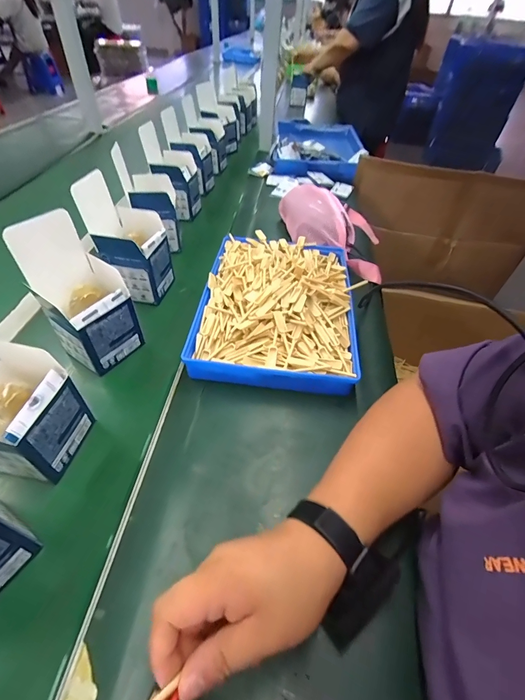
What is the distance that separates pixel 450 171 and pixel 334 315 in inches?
26.08

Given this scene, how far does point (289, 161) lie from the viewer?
36.70 inches

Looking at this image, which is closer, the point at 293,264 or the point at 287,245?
the point at 293,264

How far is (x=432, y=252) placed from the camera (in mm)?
1058

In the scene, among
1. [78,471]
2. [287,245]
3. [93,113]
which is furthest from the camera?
[93,113]

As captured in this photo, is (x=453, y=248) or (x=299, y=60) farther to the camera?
(x=299, y=60)

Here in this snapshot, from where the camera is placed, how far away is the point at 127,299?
44.8 cm

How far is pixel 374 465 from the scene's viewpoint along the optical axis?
11.75 inches

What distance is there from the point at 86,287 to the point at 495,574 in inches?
19.58

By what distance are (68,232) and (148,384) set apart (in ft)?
0.833

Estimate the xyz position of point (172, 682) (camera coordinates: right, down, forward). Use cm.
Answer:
(-5.5, 20.3, 21.2)

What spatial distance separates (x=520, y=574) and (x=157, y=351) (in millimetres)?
519

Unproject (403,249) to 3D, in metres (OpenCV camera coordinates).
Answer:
(0.453, -0.324, 1.059)

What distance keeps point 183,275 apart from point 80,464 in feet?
1.488

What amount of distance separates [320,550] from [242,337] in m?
0.296

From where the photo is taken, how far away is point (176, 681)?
0.212m

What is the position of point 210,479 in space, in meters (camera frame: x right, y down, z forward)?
(-0.057, 0.140, 0.367)

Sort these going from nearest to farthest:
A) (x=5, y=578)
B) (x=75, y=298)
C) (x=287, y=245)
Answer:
(x=5, y=578)
(x=75, y=298)
(x=287, y=245)

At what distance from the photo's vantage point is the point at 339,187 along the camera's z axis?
2.893 ft

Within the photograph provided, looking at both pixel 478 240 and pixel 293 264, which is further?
pixel 478 240

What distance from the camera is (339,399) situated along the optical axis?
0.445 m

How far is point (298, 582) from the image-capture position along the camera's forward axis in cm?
23.7

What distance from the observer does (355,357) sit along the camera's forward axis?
45.0 cm
